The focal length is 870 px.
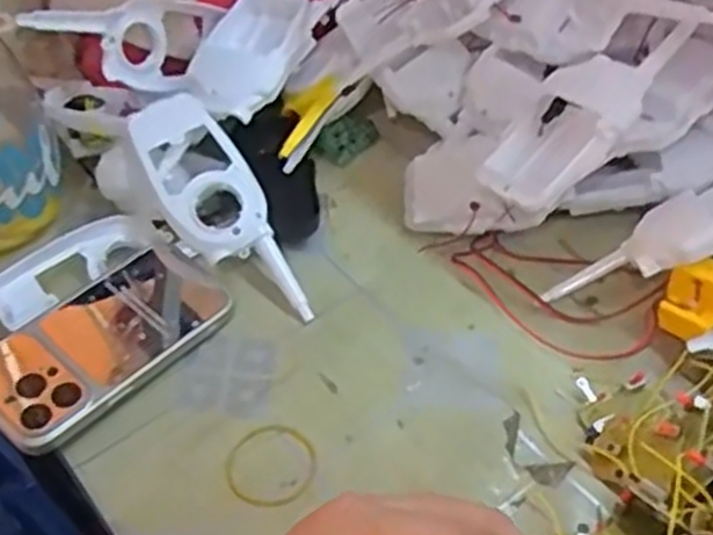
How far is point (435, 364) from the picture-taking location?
49.8cm

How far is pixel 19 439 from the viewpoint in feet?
1.515

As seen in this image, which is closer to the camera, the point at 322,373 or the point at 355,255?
the point at 322,373

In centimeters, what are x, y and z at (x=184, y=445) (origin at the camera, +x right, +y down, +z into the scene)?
(-9.4, 9.8, 47.1)

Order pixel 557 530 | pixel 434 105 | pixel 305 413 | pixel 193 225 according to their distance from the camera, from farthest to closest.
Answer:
pixel 434 105 > pixel 193 225 > pixel 305 413 > pixel 557 530

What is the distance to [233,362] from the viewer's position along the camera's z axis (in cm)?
51.5

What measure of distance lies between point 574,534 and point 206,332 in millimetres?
243

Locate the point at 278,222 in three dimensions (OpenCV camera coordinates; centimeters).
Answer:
(-4.9, -2.8, 56.2)

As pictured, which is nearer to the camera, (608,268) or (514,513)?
(514,513)

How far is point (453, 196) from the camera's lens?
0.554 m

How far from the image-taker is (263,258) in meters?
0.542

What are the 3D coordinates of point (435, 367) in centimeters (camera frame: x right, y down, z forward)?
(4.6, 5.8, 49.7)

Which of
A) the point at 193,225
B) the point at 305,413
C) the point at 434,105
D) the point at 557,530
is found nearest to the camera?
the point at 557,530

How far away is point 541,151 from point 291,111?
18.6cm

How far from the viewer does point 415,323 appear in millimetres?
519

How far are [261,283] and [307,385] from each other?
82 millimetres

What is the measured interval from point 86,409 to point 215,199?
183mm

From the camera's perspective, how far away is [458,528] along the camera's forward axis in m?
0.240

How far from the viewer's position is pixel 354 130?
63.4 cm

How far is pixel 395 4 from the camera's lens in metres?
0.608

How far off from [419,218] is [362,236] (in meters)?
0.042

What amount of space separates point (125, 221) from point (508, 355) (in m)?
0.259

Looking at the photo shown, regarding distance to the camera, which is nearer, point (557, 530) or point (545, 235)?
point (557, 530)
